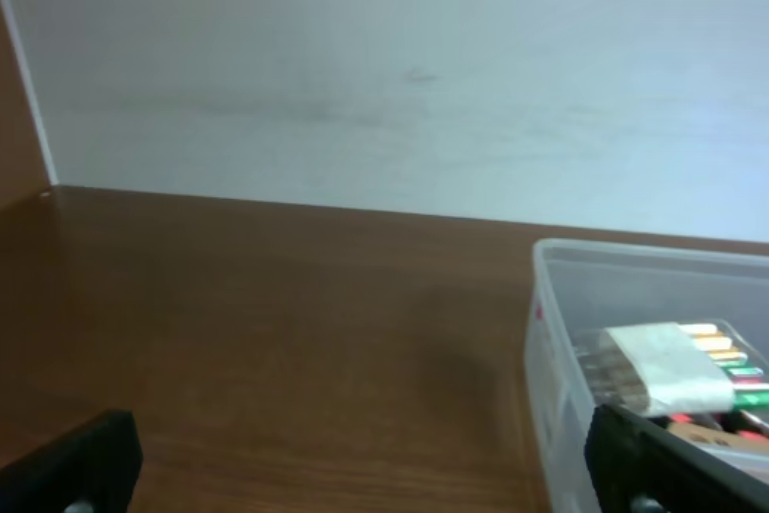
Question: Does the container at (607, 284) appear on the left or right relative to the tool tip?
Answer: right

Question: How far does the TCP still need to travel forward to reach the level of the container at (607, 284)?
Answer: 0.234 m

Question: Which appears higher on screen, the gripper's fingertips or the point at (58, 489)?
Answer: the gripper's fingertips

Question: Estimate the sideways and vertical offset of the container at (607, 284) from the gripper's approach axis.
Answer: 0.176 m to the right and 0.093 m down

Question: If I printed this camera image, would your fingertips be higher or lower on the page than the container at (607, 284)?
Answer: lower

